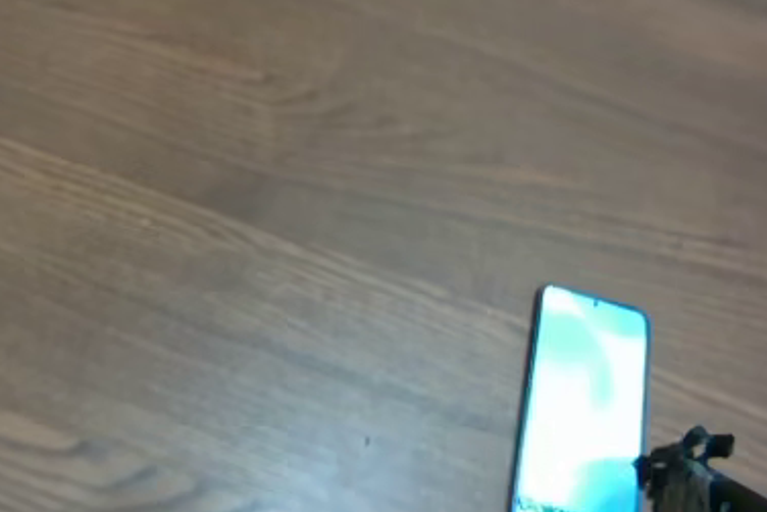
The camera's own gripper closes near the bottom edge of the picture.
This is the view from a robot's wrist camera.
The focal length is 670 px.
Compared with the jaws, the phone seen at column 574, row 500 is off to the right.
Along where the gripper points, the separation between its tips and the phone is 218 millimetres.
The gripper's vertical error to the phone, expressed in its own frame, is 223 millimetres down.
